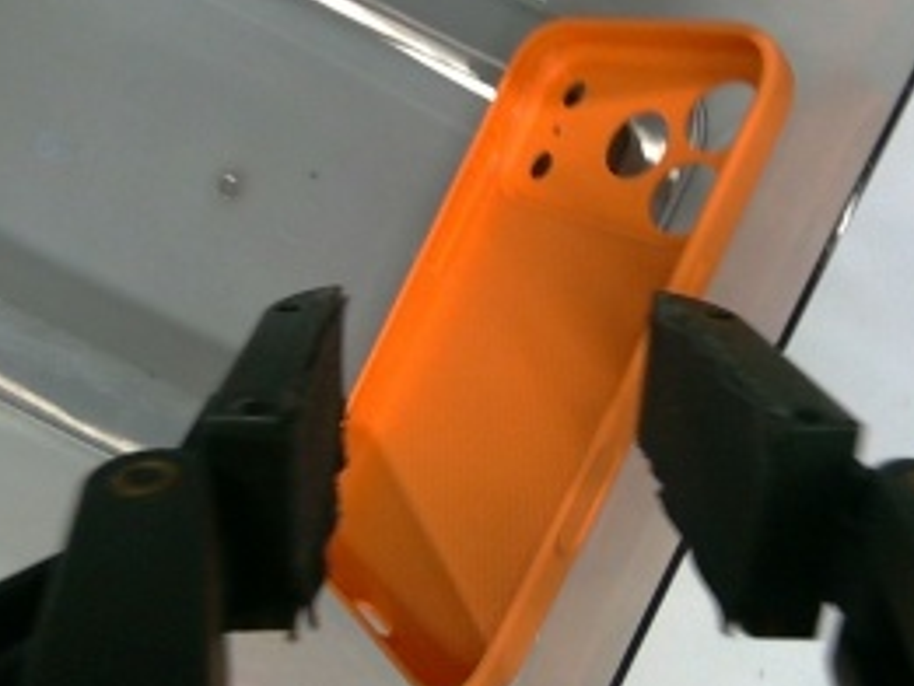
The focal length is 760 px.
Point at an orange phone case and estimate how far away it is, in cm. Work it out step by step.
Pixel: (499, 383)
Edge pixels: (382, 642), (681, 25)
Size in pixels = sqrt((681 - 382)^2 + (642 - 25)^2) = 686 px
Real size ≈ 15.2 cm
Distance from the camera = focal length * real size / size in pixels = 760 * 15.2 / 686 = 16.8 cm
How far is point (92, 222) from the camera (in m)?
0.213
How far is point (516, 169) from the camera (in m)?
0.199
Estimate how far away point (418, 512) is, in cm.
18.4
